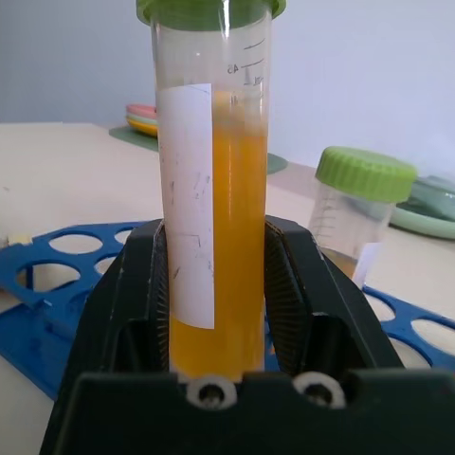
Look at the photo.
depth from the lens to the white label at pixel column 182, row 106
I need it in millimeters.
83 millimeters.

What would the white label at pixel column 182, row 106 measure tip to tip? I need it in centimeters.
5.7 centimeters.

